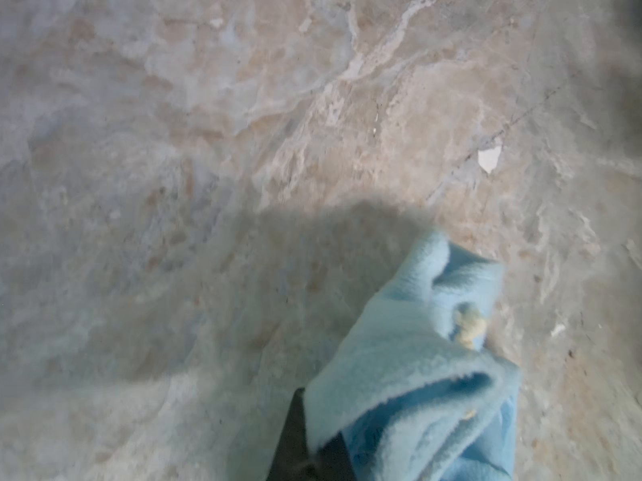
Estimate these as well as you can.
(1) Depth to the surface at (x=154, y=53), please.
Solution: 15 centimetres
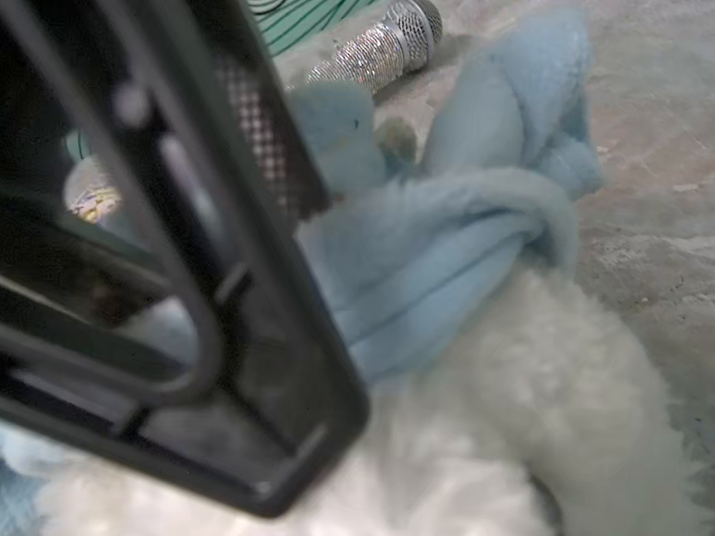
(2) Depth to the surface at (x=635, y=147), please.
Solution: 30 centimetres
